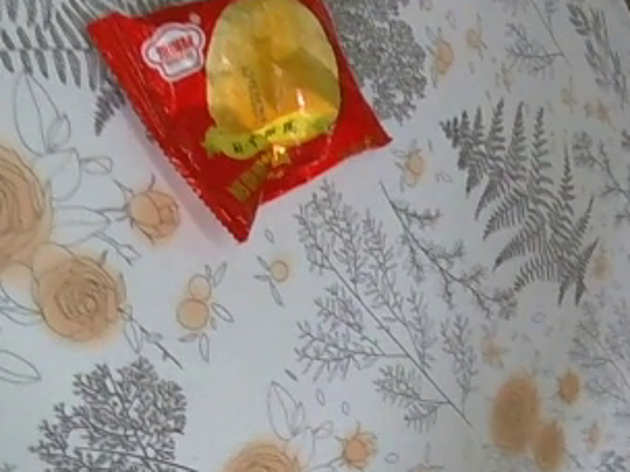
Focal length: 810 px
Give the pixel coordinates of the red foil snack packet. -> (241, 87)
